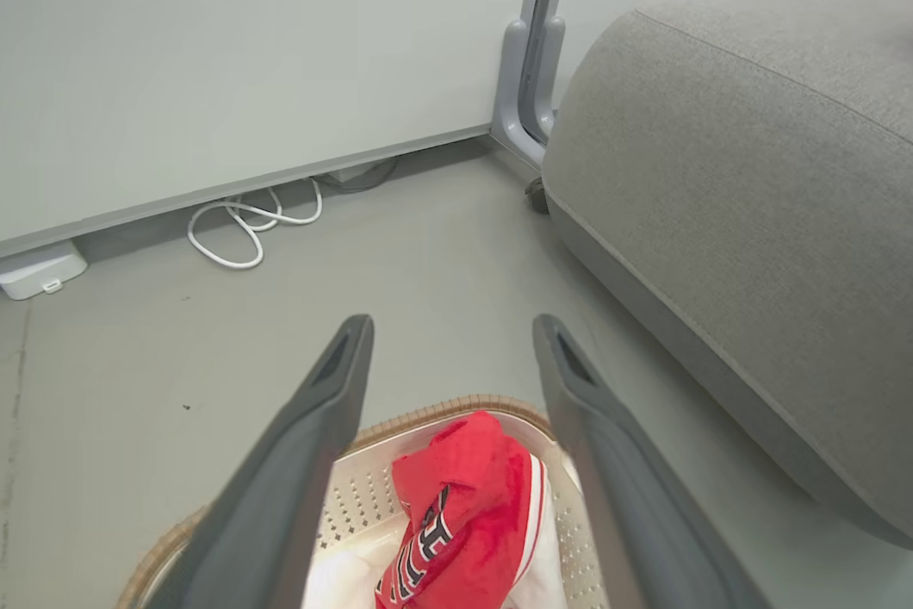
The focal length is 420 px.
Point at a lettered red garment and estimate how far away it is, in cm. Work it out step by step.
Pixel: (469, 481)
Endpoints: (404, 512), (539, 530)
Size in the image = sqrt((539 - 404)**2 + (530 - 512)**2) = 136 px
Physical size ~ 9.2 cm
Depth = focal length * physical size / size in the image = 420 * 9.2 / 136 = 28.4 cm
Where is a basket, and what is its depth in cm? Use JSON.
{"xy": [362, 513], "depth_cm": 34.0}
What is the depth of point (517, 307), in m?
0.574
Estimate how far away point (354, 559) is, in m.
0.351
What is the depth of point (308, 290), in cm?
56.0
